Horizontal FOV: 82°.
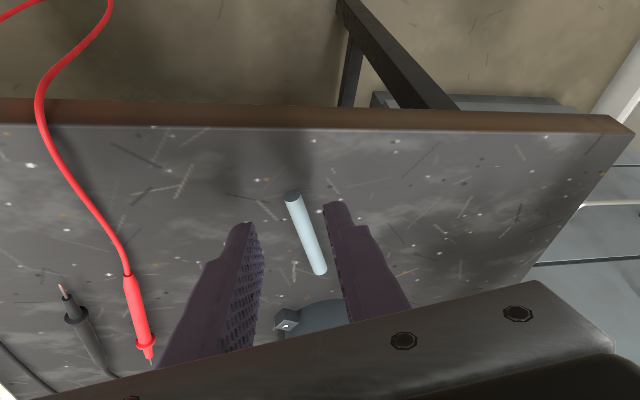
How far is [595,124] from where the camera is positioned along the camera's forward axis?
0.841ft

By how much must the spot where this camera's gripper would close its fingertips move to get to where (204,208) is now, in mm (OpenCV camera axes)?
(-58, -12, 46)

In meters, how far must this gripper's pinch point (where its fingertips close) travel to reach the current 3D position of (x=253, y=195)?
0.057

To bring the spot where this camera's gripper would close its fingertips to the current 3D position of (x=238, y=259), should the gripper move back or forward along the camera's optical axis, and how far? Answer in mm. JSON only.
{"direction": "back", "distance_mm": 43}

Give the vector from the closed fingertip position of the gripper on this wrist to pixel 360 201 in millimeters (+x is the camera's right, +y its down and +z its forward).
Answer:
(41, -16, 66)

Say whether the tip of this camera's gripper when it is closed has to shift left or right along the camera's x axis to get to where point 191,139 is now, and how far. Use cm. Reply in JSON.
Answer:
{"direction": "left", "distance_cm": 5.5}

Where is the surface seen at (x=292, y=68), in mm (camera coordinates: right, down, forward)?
(-67, -318, 899)

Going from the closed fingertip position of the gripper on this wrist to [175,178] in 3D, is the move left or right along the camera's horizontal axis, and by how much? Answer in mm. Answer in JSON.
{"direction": "left", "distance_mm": 69}

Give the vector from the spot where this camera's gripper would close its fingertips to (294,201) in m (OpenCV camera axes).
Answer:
(-0.002, -0.016, 0.041)

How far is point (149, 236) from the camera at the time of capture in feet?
0.782

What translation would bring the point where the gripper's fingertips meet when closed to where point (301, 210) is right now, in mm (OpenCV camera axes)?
(2, -11, 48)

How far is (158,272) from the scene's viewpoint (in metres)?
0.263

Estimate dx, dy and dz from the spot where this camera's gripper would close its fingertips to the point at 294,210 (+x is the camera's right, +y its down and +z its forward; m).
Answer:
(-0.003, -0.011, 0.046)

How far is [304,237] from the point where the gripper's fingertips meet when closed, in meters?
0.065

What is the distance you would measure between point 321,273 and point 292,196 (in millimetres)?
78

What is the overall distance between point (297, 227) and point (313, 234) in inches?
0.57

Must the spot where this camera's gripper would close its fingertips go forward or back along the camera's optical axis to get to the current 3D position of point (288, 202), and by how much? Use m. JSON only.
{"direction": "forward", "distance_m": 0.042}

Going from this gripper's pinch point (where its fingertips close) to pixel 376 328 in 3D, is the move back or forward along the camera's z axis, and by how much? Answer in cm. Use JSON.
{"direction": "back", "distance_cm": 11.4}

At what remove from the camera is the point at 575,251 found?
0.578 meters
